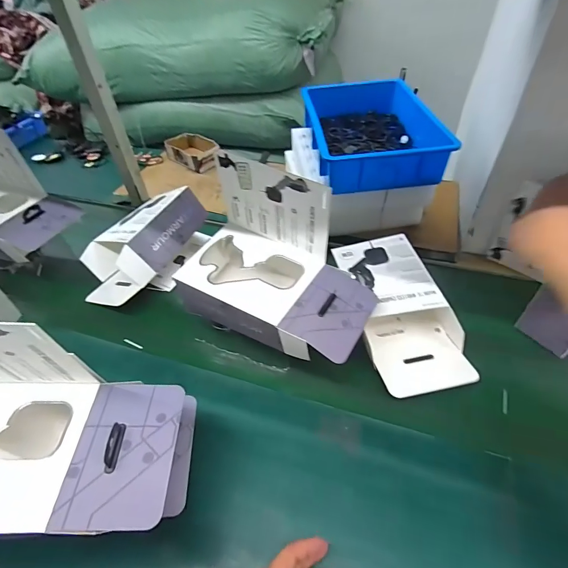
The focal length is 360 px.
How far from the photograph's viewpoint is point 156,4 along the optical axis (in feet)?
5.203

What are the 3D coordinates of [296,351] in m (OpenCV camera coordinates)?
(0.019, 0.099, 0.523)

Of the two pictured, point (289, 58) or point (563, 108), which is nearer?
point (563, 108)

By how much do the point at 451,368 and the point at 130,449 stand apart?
0.483m

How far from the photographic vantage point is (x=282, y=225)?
574mm

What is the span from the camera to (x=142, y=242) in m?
0.743

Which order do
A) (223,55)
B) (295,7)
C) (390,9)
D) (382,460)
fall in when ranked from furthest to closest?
(390,9) → (223,55) → (295,7) → (382,460)

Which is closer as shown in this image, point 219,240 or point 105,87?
point 219,240

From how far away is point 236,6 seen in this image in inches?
58.19

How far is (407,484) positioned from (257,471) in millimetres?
220

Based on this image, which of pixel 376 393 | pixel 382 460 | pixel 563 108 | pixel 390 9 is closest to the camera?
pixel 382 460

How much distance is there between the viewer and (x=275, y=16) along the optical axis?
1.452 metres

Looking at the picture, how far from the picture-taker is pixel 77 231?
0.873 m

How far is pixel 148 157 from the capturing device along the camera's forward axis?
4.056 feet

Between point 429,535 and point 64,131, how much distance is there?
109.69 inches

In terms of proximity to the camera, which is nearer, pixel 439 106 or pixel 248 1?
pixel 248 1

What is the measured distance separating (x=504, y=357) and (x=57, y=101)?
8.848 ft

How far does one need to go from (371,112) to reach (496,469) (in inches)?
36.39

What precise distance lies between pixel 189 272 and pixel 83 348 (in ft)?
0.736

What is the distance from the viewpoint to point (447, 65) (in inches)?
86.70

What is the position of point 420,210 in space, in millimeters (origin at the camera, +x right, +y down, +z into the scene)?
(330, -176, 860)

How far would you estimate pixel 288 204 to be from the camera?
526mm

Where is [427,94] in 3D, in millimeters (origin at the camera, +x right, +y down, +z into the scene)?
(965, -1271, 2394)
